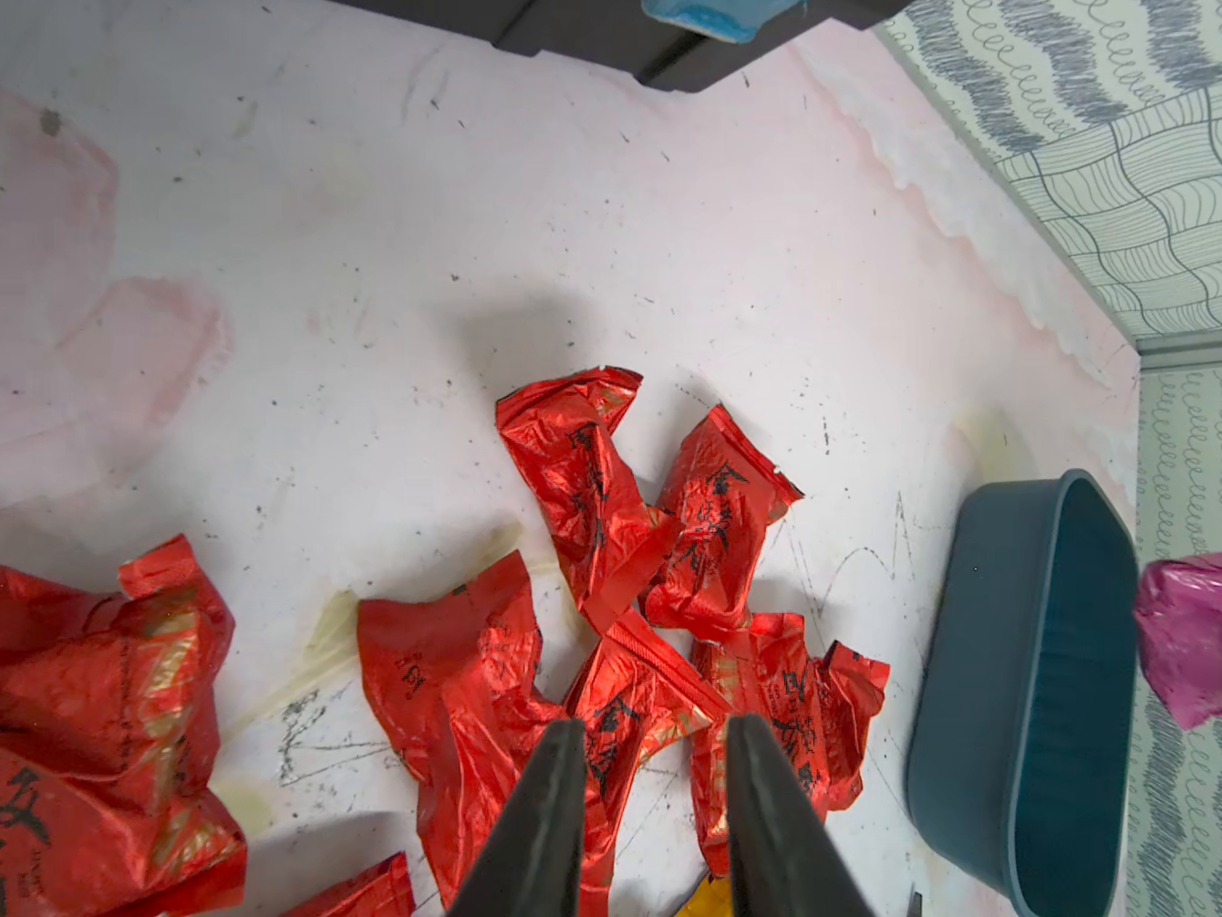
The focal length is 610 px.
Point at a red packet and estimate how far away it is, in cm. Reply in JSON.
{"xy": [616, 535], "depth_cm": 23.2}
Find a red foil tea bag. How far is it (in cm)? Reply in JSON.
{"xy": [451, 656], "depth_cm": 18.0}
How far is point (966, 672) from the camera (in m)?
0.355
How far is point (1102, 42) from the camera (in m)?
0.414
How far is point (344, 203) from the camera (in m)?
0.201
